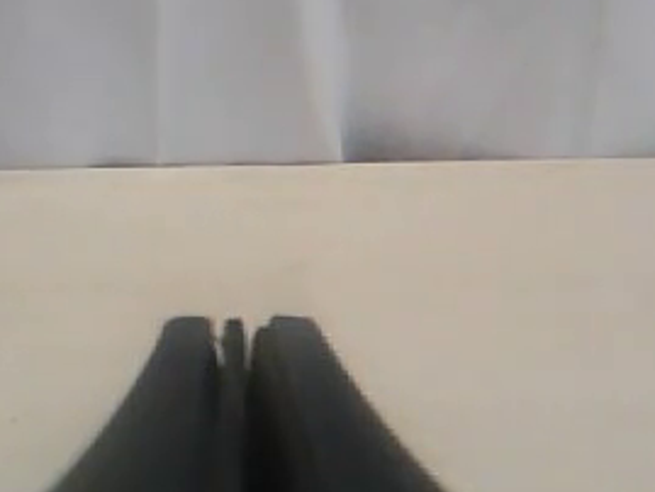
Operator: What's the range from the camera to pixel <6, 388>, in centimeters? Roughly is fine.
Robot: 51 centimeters, roughly.
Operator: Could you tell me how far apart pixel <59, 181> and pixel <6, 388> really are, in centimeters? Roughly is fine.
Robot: Estimated: 20 centimeters.
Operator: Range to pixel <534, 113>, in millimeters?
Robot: Pixel <534, 113> sits about 695 millimeters away.
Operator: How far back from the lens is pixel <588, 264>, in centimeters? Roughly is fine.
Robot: Roughly 59 centimeters.
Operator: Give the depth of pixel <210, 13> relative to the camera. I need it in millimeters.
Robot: Close to 655 millimeters.
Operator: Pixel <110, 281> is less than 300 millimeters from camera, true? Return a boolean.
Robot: false
